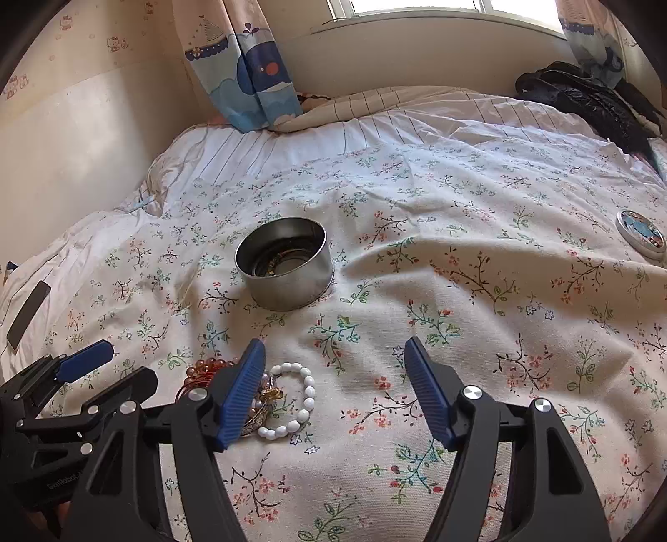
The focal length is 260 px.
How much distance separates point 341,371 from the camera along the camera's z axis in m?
0.190

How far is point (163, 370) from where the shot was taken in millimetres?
201

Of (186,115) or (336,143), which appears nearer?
(336,143)

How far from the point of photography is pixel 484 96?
53.3cm

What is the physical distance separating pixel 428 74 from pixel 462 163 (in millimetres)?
744

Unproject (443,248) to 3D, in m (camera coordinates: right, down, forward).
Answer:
(0.097, -0.028, 0.214)

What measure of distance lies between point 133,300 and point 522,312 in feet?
1.589

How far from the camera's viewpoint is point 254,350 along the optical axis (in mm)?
109

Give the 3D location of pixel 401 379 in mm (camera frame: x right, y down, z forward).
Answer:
(49, 74, 177)

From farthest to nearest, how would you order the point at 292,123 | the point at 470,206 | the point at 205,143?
the point at 292,123 > the point at 205,143 > the point at 470,206

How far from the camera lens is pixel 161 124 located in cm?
75.9

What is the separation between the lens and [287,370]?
200 millimetres

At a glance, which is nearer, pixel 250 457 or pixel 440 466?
pixel 440 466

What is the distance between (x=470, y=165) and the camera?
0.350 m

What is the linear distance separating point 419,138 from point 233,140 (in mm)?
602

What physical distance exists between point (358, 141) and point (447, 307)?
0.532 metres

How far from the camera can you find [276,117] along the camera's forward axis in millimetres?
803
